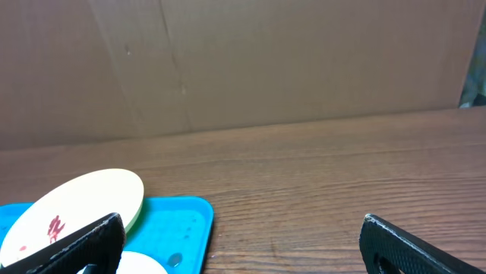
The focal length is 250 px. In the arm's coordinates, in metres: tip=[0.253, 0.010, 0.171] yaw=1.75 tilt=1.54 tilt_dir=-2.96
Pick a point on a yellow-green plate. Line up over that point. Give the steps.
Yellow-green plate: pixel (84, 199)
Spot straight below the gripper: below the picture
Error right in the picture ≈ -0.290 m
Error up in the picture ≈ 0.251 m
Picture right, in the arm's axes = (cos(yaw), sin(yaw)) = (cos(1.75), sin(1.75)) = (-0.178, 0.984)
Picture up, in the arm's axes = (-sin(yaw), cos(yaw)) = (-0.984, -0.178)
Move = error right * picture right + error up * picture up = -0.290 * (-0.178, 0.984) + 0.251 * (-0.984, -0.178) = (-0.195, -0.330) m
Target = tip + move = (0.253, 0.010) + (-0.195, -0.330) = (0.058, -0.320) m
Distance to move = sqrt((-0.195)^2 + (-0.330)^2) = 0.383 m
Lined up before moving (within 0.02 m)? 0.383 >= 0.02, so no
